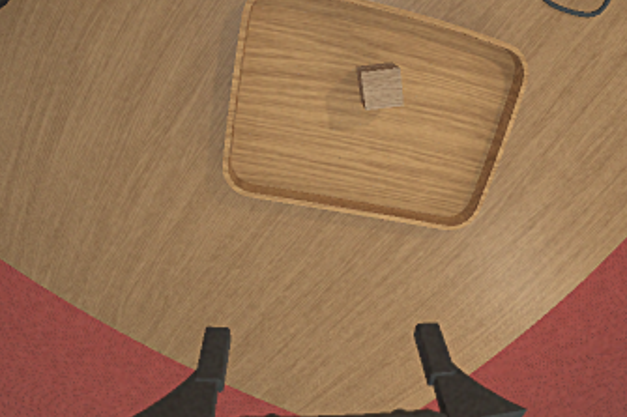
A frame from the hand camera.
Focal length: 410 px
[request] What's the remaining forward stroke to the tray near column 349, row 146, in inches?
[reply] Measured along the approach axis, the fingertips are short of the tray near column 349, row 146 by 11.3 inches.
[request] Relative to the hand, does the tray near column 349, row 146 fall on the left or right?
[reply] To line up with the tray near column 349, row 146, the gripper must shift right.
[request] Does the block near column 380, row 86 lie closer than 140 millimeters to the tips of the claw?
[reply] no
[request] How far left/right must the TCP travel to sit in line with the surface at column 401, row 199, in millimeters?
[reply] The lateral offset of the surface at column 401, row 199 from the gripper fingertips is 108 millimeters to the right.
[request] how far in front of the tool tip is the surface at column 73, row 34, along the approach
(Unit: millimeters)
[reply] The gripper's remaining advance to be level with the surface at column 73, row 34 is 297 millimeters.
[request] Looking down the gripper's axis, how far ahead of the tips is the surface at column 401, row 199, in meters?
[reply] The fingertips would draw even with the surface at column 401, row 199 after a forward move of 0.286 meters.
